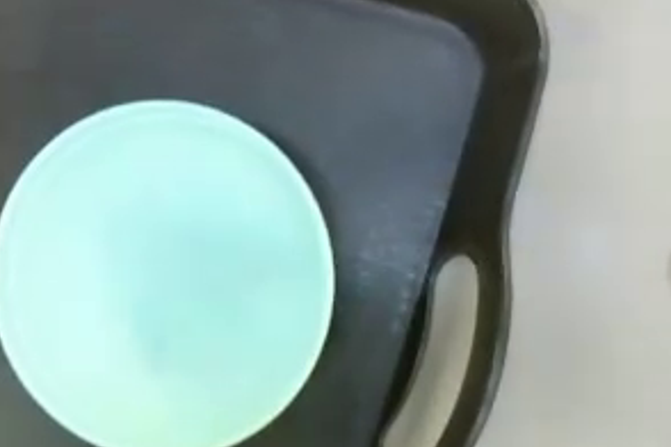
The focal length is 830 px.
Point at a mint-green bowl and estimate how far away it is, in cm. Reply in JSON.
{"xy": [163, 254], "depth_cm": 28.7}
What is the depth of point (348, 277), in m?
0.30
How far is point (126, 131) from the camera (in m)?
0.26
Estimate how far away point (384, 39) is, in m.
0.29
